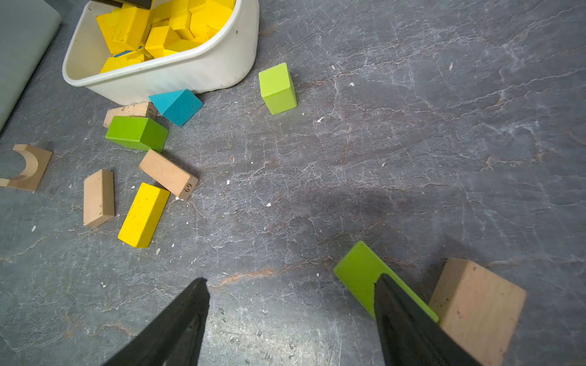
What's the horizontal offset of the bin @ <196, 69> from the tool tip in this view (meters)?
left by 0.098 metres

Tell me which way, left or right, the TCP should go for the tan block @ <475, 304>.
right

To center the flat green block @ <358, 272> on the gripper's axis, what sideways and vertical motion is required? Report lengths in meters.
right by 0.046 metres, down by 0.027 metres

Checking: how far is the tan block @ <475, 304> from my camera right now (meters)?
0.117 metres

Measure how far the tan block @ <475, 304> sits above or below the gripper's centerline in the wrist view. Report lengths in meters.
down by 0.025 metres

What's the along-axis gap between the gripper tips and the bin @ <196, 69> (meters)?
0.176 metres

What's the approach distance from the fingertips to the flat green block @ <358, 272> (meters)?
0.034 metres

